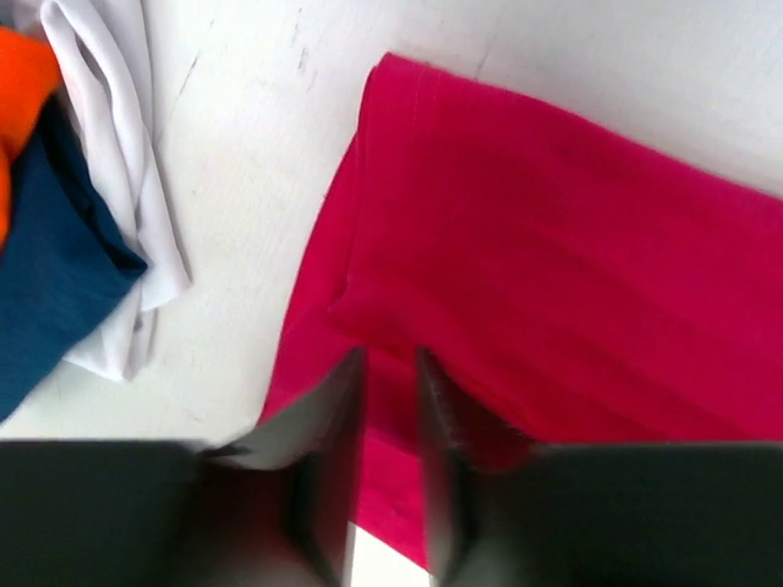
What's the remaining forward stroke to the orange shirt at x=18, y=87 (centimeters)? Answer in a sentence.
I'd say 9.6 cm.

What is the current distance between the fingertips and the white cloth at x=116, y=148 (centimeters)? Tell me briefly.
Something like 15.6 cm.

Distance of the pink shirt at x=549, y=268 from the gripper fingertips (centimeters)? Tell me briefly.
Approximately 6.9 cm.

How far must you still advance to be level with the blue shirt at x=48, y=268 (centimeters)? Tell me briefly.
6.0 cm ahead.

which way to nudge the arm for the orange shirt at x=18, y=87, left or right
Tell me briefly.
Left, that's it.

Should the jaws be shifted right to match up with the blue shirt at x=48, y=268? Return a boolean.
False

